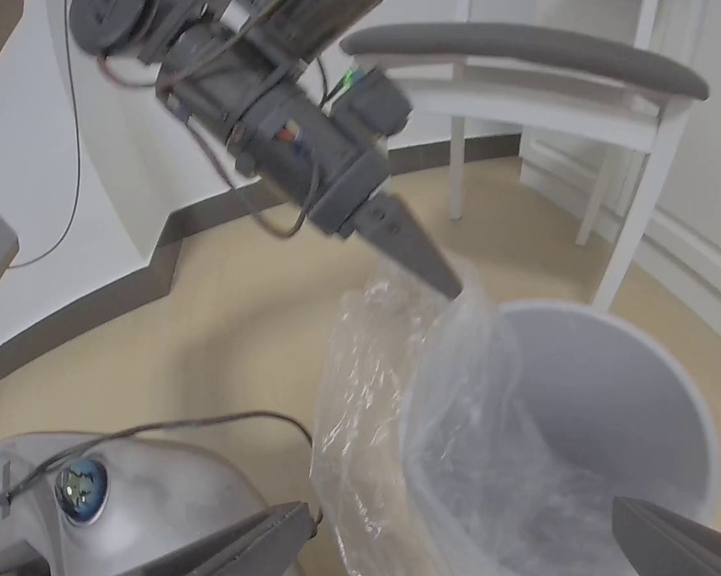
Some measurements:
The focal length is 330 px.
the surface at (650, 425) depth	18.5 cm.
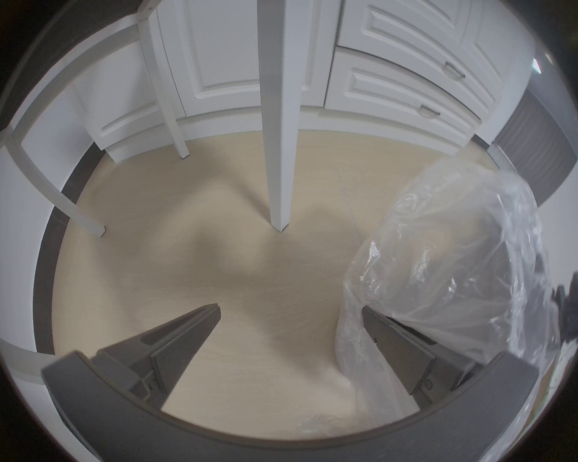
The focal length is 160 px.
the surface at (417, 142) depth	49.2 cm.
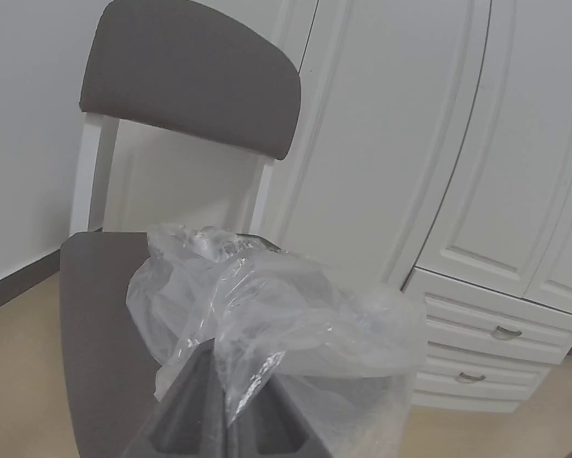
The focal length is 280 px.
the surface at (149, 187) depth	63.4 cm.
